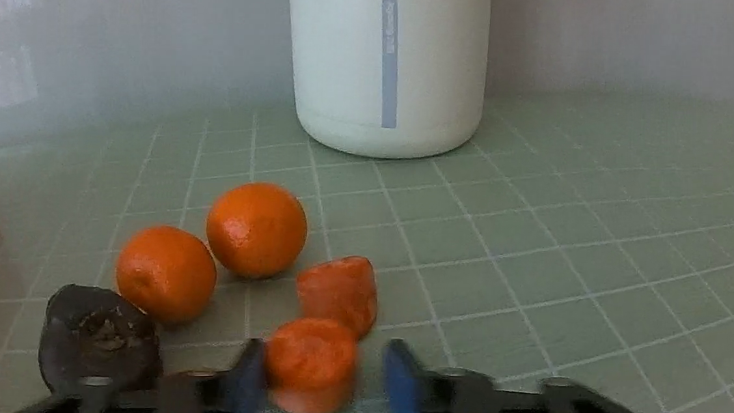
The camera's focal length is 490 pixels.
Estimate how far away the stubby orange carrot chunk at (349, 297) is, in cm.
17.8
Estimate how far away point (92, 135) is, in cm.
35.8
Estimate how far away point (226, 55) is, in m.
0.371
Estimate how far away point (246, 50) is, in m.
0.371
